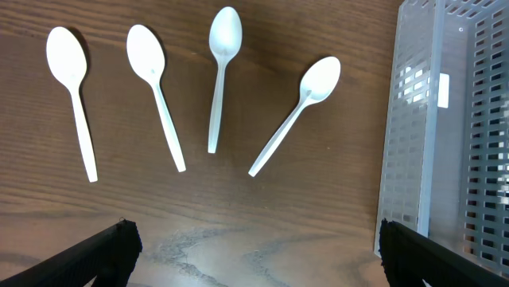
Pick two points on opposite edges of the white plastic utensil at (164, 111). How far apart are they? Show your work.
True span ≈ 17.2 cm
Edges: (135, 25), (184, 171)
Span in pixels = sqrt((184 - 135)^2 + (171 - 25)^2) = 154 px
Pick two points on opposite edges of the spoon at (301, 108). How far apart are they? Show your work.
True span ≈ 15.4 cm
Edges: (263, 166), (335, 57)
Span in pixels = sqrt((335 - 263)^2 + (166 - 57)^2) = 131 px
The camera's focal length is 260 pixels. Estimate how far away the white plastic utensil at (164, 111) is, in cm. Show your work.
Depth = focal length * true span / span in pixels = 260 * 17.2 / 154 = 29.0 cm
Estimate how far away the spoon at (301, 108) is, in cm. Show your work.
Depth = focal length * true span / span in pixels = 260 * 15.4 / 131 = 30.6 cm
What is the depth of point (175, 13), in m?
0.307
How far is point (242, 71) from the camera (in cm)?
30.7
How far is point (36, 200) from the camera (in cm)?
26.7
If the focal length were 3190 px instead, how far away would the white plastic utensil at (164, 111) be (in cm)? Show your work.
Depth = focal length * true span / span in pixels = 3190 * 17.2 / 154 = 356.3 cm
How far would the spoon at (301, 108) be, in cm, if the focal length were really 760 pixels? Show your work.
Depth = focal length * true span / span in pixels = 760 * 15.4 / 131 = 89.3 cm
